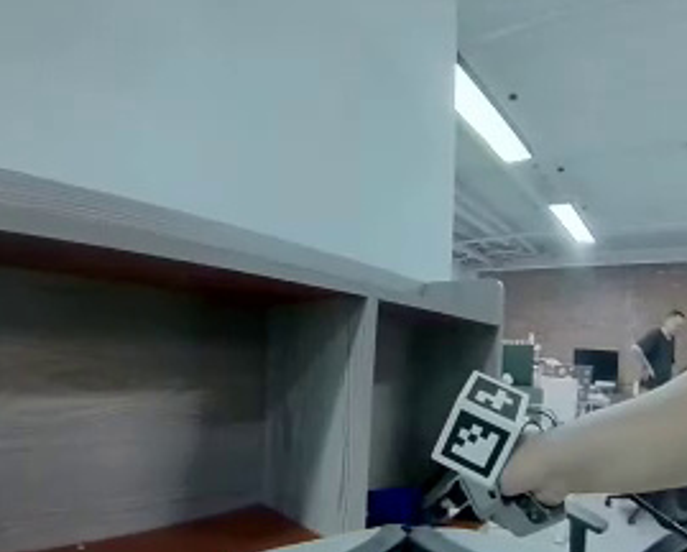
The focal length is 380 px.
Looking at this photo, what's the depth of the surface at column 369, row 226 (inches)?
19.7 in
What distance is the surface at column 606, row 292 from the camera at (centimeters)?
376.1 cm
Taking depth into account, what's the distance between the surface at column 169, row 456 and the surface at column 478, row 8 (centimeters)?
223.1 cm
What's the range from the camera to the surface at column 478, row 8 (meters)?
1.729 m
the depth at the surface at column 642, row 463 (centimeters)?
24.3 cm
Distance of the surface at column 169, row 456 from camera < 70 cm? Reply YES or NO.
YES
